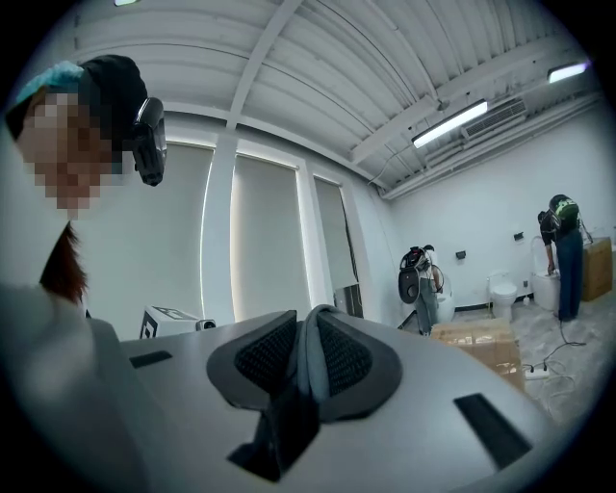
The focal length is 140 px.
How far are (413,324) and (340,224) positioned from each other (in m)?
2.248

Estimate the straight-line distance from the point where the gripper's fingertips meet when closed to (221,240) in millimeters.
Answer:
1060

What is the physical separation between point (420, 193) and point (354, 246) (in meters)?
1.922

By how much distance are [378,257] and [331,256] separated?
783mm

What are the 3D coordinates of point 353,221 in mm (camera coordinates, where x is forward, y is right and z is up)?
(2070, 655, 302)

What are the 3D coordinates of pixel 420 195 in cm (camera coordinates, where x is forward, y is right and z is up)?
(242.4, 222.0, 93.2)

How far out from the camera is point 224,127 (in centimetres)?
115.5

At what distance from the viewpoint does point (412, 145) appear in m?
1.786

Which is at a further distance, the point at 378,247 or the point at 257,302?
the point at 378,247

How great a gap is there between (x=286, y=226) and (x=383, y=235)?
172.1 cm

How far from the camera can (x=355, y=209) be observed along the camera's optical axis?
2055 millimetres

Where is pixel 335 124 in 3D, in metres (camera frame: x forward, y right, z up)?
(1.516, 0.330, 1.478)

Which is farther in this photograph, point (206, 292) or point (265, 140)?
point (265, 140)

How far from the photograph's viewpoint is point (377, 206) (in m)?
2.513

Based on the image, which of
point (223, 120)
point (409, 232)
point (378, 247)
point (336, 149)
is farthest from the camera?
point (409, 232)

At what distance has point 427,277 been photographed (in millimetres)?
1488

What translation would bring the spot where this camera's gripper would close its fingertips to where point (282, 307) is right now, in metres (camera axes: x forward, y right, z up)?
(1.120, -0.231, -0.530)

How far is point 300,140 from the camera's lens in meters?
1.500

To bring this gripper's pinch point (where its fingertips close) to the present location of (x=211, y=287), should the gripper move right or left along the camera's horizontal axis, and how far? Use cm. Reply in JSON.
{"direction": "left", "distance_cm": 64.1}

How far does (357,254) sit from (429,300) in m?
1.154

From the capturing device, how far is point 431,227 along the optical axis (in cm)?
226.0

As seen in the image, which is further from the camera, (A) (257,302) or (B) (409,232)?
(B) (409,232)

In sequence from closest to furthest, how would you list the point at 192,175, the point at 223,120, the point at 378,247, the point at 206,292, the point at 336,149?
the point at 206,292 < the point at 192,175 < the point at 223,120 < the point at 336,149 < the point at 378,247

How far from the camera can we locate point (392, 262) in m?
2.252

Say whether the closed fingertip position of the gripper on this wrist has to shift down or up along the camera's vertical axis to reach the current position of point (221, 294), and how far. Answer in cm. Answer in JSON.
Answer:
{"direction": "down", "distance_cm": 29.4}

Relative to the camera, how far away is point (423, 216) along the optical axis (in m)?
2.380

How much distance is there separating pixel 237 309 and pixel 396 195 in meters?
3.327
